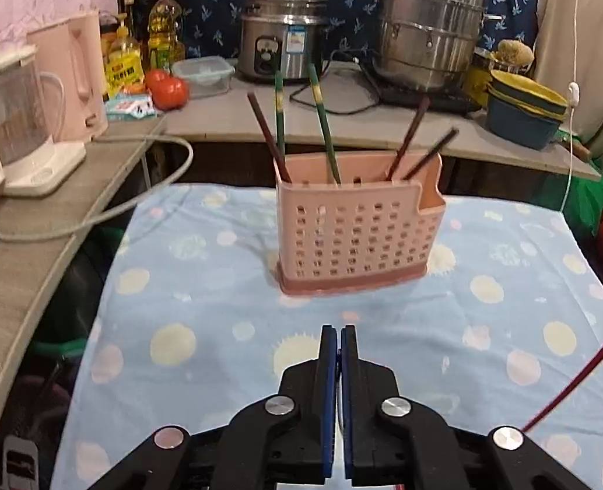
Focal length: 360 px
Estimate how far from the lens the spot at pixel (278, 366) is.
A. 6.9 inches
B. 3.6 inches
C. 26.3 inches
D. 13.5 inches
D
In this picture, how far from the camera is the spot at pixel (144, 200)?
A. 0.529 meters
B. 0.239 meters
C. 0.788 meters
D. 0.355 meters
A
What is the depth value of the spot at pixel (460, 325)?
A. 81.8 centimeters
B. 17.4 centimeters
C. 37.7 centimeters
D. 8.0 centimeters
C
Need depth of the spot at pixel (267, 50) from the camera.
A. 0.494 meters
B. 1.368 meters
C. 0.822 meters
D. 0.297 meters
C
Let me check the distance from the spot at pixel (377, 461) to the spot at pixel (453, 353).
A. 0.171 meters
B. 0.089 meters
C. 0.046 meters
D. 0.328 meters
D
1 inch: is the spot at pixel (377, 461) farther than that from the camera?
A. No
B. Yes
B
